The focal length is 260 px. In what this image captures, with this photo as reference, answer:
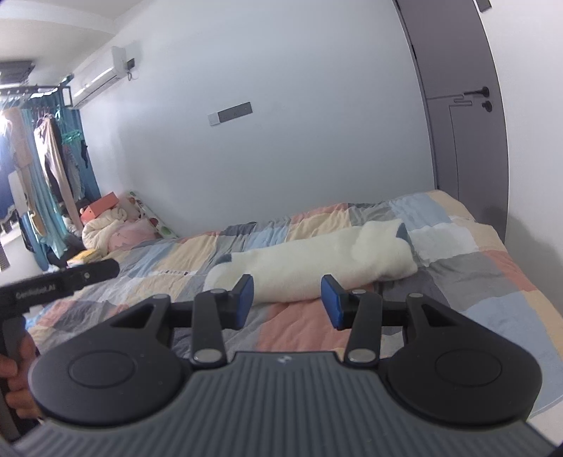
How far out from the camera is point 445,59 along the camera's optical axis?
38.46 inches

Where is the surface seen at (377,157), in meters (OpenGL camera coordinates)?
(0.729, 0.533, -1.826)

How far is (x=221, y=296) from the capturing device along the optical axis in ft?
0.329

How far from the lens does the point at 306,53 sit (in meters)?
1.557

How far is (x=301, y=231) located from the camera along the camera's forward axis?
34.94 inches

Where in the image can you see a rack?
(23,91)

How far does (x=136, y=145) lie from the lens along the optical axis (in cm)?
200.2

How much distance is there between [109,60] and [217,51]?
989 mm

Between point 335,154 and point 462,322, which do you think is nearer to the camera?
point 462,322

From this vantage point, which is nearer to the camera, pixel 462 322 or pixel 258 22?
pixel 462 322

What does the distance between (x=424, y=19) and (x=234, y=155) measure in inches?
66.04

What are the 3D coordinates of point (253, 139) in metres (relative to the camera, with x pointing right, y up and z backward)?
(-0.215, 0.674, -1.884)

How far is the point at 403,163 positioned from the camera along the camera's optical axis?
1.815 metres

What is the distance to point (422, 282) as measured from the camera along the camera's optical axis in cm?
48.1

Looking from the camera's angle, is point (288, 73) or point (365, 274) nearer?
point (365, 274)

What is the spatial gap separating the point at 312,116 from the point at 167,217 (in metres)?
1.549

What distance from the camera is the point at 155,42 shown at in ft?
5.179

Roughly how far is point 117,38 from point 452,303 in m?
2.864
